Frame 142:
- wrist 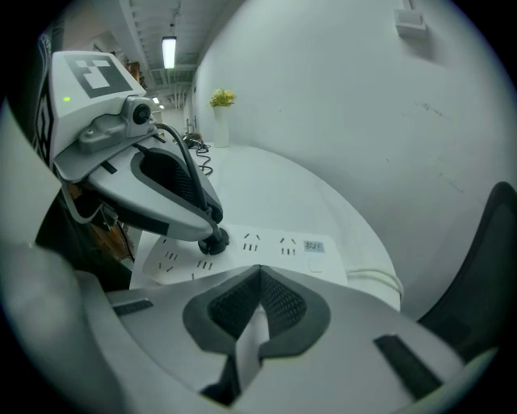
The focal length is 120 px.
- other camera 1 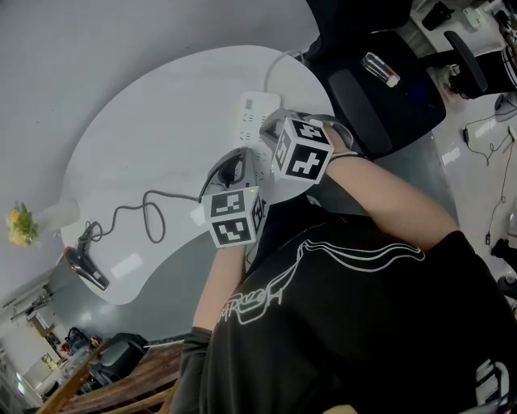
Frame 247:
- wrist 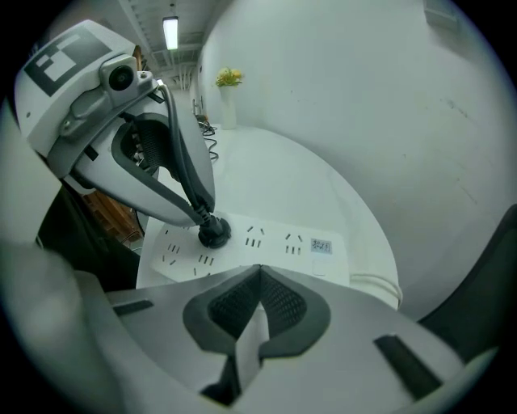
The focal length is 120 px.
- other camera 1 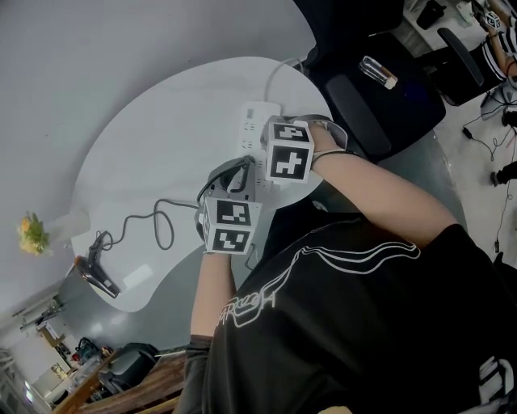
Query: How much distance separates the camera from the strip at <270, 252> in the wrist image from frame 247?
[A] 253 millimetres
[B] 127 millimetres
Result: [B] 127 millimetres
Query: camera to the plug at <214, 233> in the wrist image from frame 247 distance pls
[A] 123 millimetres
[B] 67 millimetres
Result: [A] 123 millimetres
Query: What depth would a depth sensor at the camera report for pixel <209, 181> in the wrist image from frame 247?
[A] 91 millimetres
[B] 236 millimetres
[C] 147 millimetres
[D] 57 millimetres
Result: [A] 91 millimetres
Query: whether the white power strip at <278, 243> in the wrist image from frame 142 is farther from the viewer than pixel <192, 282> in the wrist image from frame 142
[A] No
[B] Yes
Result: [B] Yes
